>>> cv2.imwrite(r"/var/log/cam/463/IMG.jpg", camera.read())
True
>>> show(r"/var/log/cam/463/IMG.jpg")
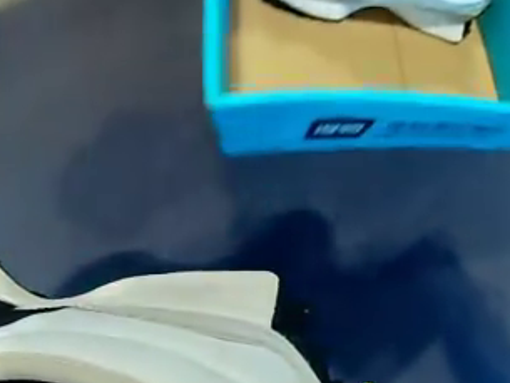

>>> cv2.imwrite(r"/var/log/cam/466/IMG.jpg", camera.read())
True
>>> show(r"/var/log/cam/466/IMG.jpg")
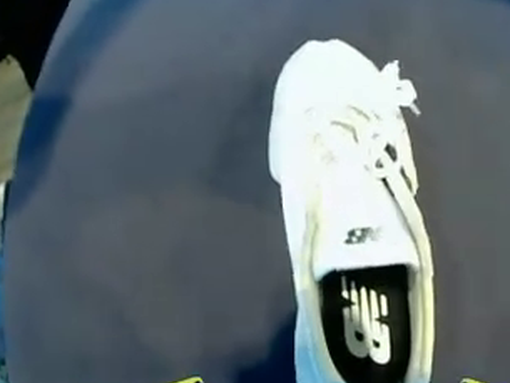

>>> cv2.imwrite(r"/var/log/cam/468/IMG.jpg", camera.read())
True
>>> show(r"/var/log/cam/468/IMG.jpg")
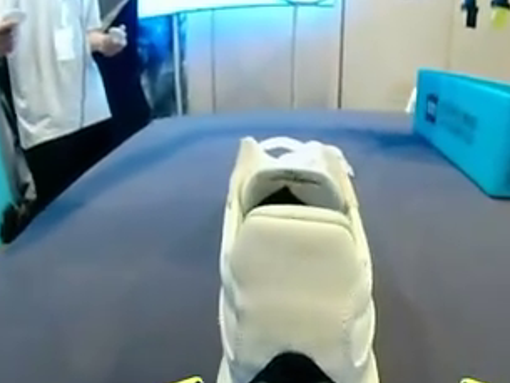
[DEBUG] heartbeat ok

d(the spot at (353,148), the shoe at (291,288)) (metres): 0.51
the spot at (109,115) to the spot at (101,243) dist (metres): 1.11
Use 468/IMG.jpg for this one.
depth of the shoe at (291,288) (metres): 0.11
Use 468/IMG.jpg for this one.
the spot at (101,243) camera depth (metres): 0.36
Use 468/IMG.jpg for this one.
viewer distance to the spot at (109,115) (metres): 1.32
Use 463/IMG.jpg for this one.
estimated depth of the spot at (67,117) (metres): 0.38
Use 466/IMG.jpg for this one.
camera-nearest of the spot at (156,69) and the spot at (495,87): spot at (495,87)
